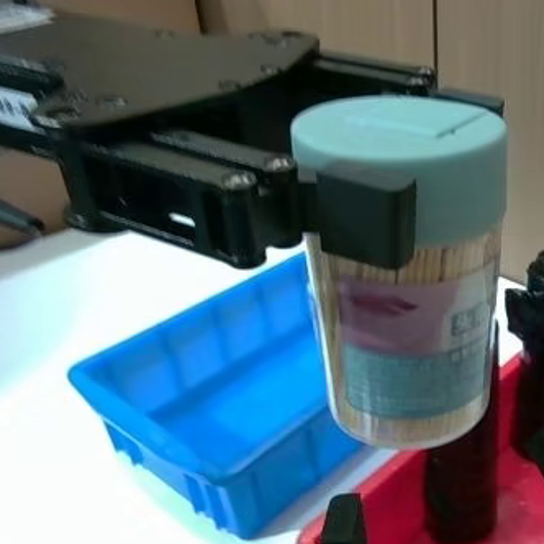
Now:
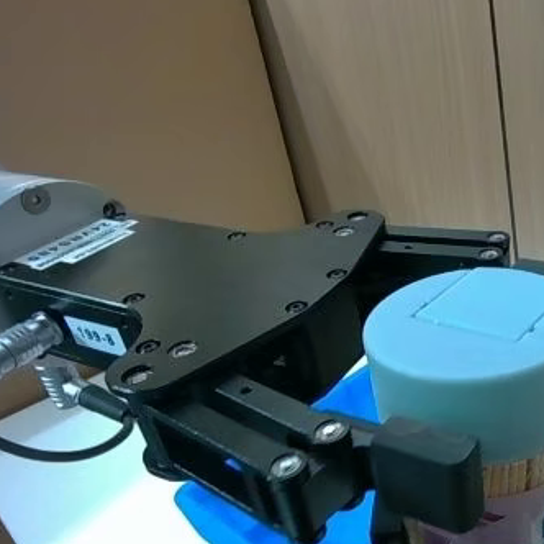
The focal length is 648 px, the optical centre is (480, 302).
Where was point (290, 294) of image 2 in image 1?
[223, 76]
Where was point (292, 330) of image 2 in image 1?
[224, 107]
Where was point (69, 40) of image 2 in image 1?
out of view
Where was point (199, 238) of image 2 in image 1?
[121, 36]
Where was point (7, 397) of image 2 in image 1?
out of view
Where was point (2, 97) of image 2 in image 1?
out of view
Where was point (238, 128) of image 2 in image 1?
[150, 9]
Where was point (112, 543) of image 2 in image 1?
out of view
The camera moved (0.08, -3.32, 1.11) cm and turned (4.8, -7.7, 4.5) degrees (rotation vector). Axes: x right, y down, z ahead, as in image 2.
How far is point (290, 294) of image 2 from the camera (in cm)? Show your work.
Match in image 1: (223, 76)
Lens distortion: small
Corrected for the turn = (223, 76) rotated by (-4.8, 7.7, -4.5) degrees = (310, 160)
Shift in y = 160 - 294 = -134 px
Pixels from centre = 160 - 302 = -142 px
Depth = (focal length * move down - pixels from centre * move ahead) / shift = (648 * (-3.32) - (-142) * 1.11) / (-134) = (-2151.36 - (-157.62)) / (-134) = -1993.74 / (-134) = 14.9 cm
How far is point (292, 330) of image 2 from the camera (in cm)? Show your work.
Match in image 1: (224, 107)
Lens distortion: small
Corrected for the turn = (224, 107) rotated by (-4.8, 7.7, -4.5) degrees = (313, 188)
Shift in y = 188 - 330 = -142 px
Pixels from centre = 188 - 302 = -114 px
Depth = (focal length * move down - pixels from centre * move ahead) / shift = (648 * (-3.32) - (-114) * 1.11) / (-142) = (-2151.36 - (-126.54)) / (-142) = -2024.82 / (-142) = 14.3 cm
